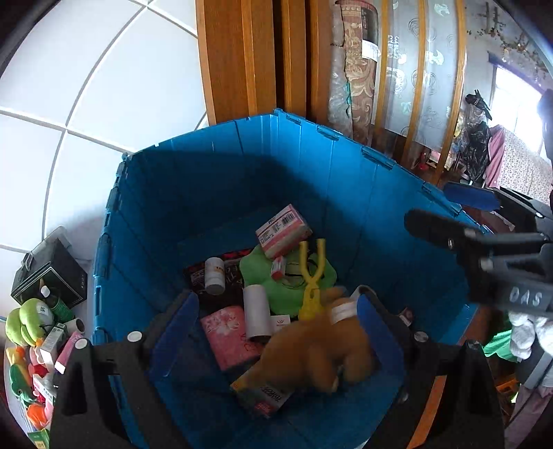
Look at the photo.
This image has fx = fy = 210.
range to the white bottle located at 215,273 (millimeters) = 443
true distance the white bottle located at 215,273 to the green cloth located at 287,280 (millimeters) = 156
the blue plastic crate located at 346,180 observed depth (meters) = 0.35
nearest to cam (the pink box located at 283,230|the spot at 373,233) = spot at 373,233
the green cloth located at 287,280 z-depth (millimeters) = 429
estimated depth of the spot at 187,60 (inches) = 17
